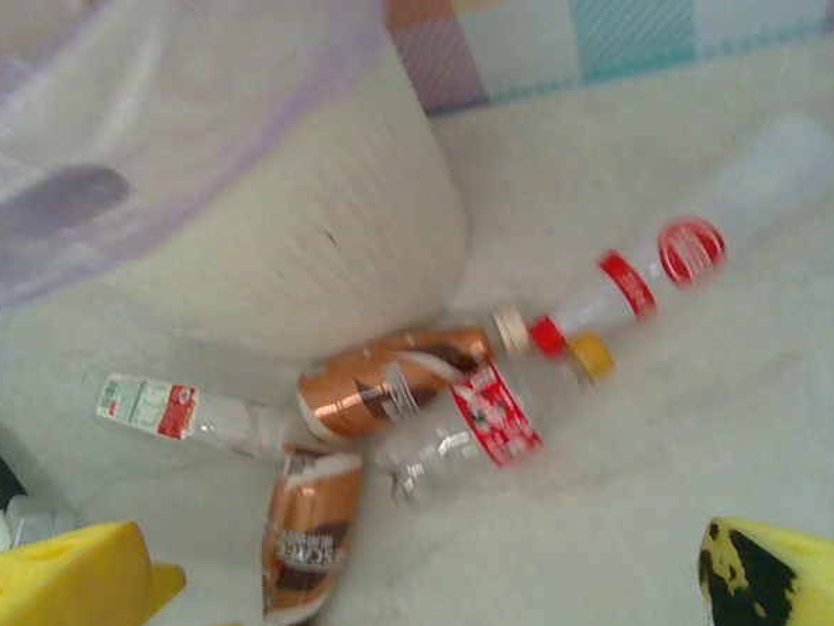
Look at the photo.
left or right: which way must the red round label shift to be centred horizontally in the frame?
left
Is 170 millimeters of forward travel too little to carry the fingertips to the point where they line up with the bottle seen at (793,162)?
yes
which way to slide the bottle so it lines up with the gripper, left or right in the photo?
left
